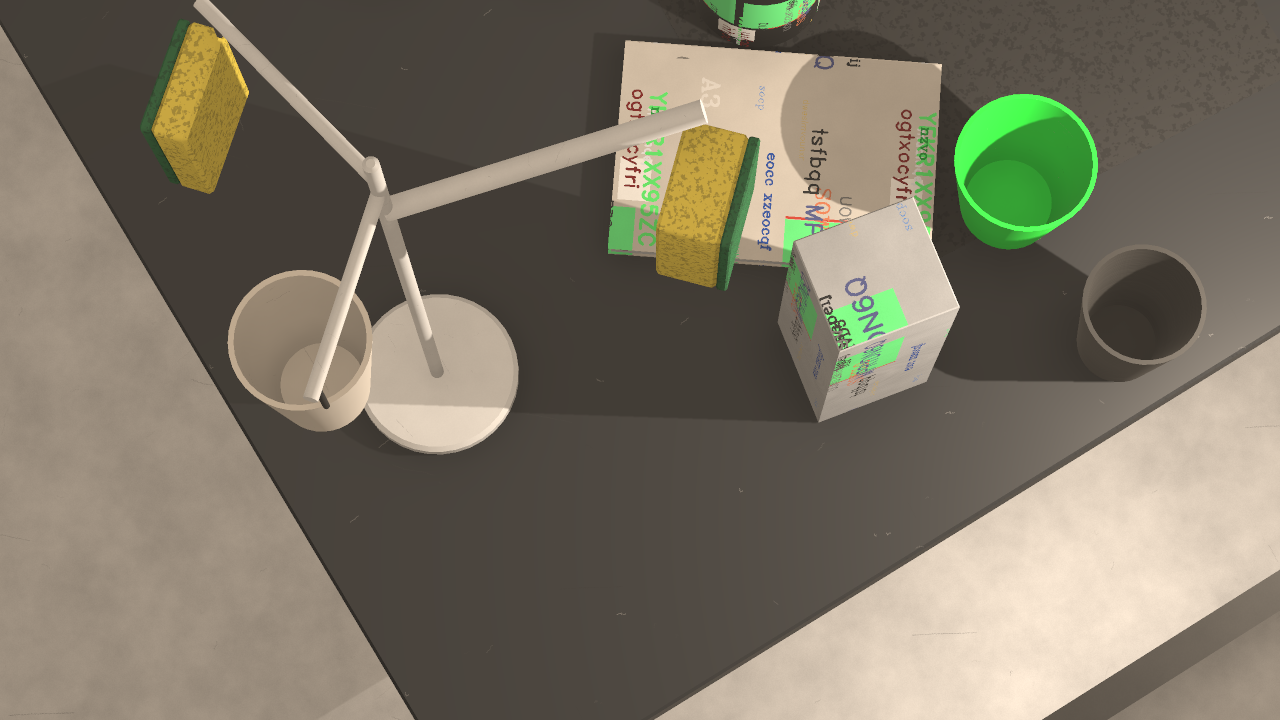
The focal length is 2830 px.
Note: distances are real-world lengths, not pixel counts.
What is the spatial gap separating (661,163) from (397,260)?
35.9cm

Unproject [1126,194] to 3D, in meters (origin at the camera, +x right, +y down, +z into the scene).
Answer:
(0.321, -0.109, 1.870)

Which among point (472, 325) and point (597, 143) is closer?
point (597, 143)

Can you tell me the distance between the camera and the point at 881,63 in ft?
6.159

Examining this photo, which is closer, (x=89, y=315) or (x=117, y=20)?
(x=117, y=20)

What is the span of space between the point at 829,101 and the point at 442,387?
1.044 ft

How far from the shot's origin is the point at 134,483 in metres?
2.467

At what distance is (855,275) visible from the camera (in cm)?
165.0

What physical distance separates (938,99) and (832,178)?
0.293 feet

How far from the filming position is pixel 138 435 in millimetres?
2476

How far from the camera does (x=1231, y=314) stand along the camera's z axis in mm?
1852

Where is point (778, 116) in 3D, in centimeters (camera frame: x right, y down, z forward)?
(9.1, -16.1, 186.9)

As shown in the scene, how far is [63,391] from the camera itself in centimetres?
248.5

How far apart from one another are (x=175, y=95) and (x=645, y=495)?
1.631 ft

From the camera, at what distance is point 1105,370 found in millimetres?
1807

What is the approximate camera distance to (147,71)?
189.0 cm
